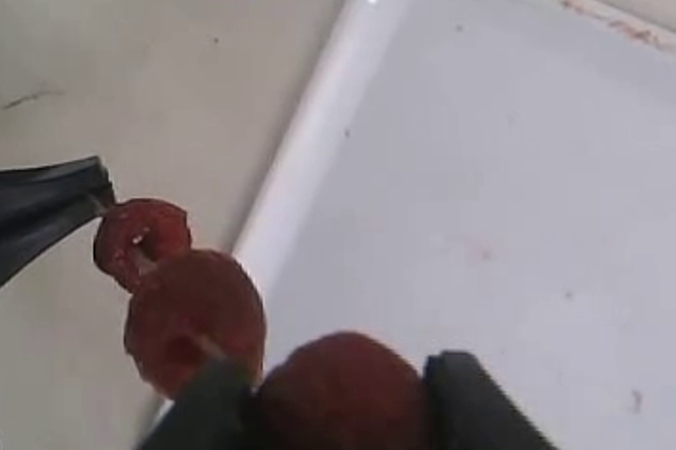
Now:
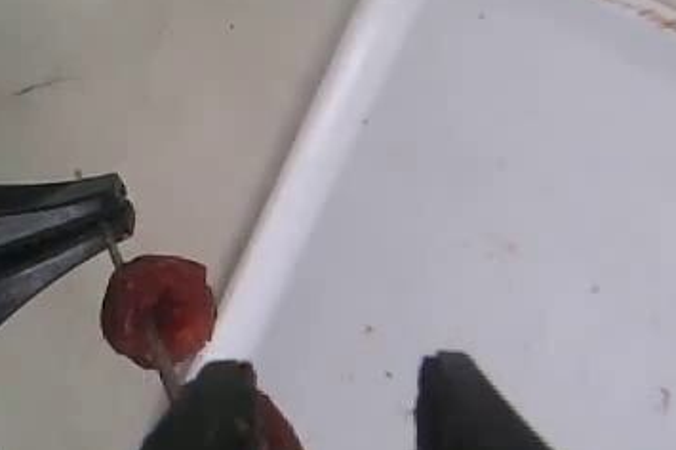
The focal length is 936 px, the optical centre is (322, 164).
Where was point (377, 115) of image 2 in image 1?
[359, 125]
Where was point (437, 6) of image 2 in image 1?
[416, 18]
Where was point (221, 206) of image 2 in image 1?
[206, 216]
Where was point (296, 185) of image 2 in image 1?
[279, 195]
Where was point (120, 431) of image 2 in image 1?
[106, 441]
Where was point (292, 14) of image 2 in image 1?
[275, 26]
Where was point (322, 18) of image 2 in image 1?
[305, 30]
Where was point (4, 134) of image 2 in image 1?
out of view
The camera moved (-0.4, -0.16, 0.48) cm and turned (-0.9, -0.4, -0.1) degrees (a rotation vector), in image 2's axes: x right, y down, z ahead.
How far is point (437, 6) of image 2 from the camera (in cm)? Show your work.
In image 1: (416, 18)
Lens distortion: small
Corrected for the turn = (416, 18) rotated by (0.9, 0.4, 0.1) degrees = (423, 3)
Parallax in x = 423 - 437 = -14 px
Pixels from centre = 423 - 322 = 101 px
Depth = (focal length * move right - pixels from centre * move ahead) / parallax = (936 * (-0.4) - 101 * 0.48) / (-14) = (-374.4 - 48.48) / (-14) = -422.88 / (-14) = 30.2 cm
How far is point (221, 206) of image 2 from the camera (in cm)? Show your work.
In image 1: (206, 216)
Lens distortion: small
Corrected for the turn = (206, 216) rotated by (0.9, 0.4, 0.1) degrees = (213, 201)
Parallax in x = 213 - 221 = -8 px, too small to triangulate
Depth ~ 37.6 cm
